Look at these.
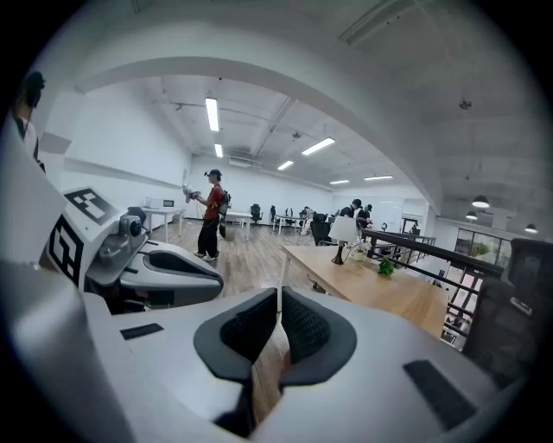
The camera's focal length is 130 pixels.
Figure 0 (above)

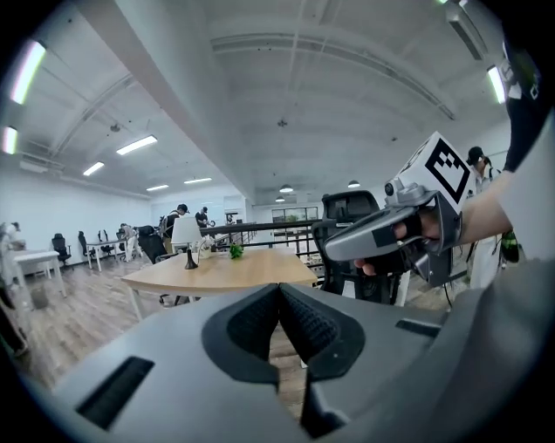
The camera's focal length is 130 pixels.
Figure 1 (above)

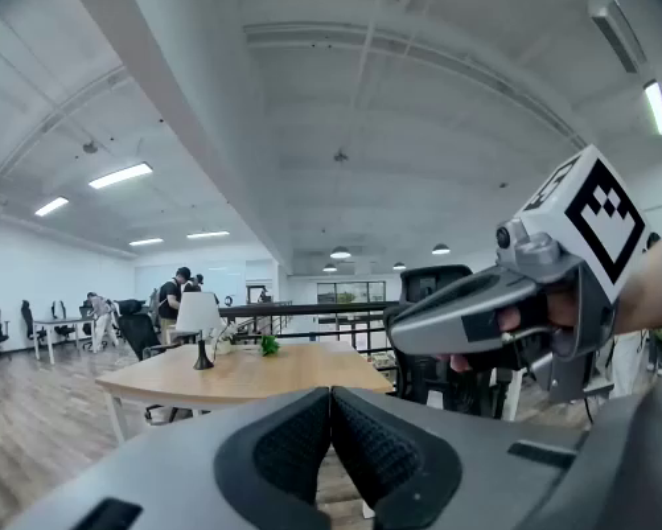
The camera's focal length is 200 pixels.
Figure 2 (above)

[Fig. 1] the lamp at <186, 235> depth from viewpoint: 0.8 metres
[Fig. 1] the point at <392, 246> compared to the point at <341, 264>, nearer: the point at <392, 246>
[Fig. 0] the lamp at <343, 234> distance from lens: 0.9 metres
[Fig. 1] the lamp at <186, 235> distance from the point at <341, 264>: 1.1 metres
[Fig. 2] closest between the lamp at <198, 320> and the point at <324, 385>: the point at <324, 385>
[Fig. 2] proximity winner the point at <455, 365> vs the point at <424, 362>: the point at <455, 365>
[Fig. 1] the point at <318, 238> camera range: 0.9 metres
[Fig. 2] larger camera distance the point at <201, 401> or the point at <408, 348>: the point at <201, 401>
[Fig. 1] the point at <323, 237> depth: 0.9 metres
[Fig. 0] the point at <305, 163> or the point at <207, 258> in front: the point at <207, 258>
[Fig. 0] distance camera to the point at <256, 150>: 5.3 metres
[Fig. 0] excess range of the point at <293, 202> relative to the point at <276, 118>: 3.9 metres
